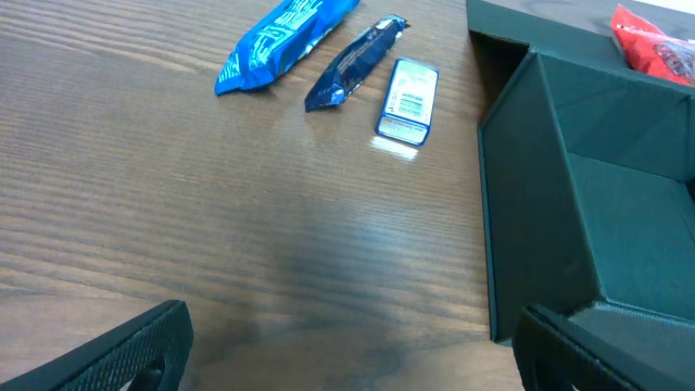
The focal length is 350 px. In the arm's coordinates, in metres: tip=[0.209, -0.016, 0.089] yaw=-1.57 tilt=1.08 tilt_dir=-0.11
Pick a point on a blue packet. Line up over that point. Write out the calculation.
Blue packet: pixel (351, 66)
Spot straight below the gripper: (308, 376)
Gap right in the picture ≈ 0.015 m
Gap up in the picture ≈ 0.216 m
Picture right, in the arm's axes = (cos(yaw), sin(yaw)) = (cos(-1.57), sin(-1.57)) = (0.001, -1.000)
Picture up, in the arm's axes = (-sin(yaw), cos(yaw)) = (1.000, 0.001)
Move = gap right · picture right + gap up · picture up = 0.015 · (0.001, -1.000) + 0.216 · (1.000, 0.001) = (0.216, -0.015) m
New position = tip + move = (0.209, -0.016) + (0.216, -0.015) = (0.425, -0.031) m
Length of the move = √(0.216² + (-0.015)²) = 0.217 m
Lined up before moving (within 0.02 m)? 0.217 ≥ 0.02, so no
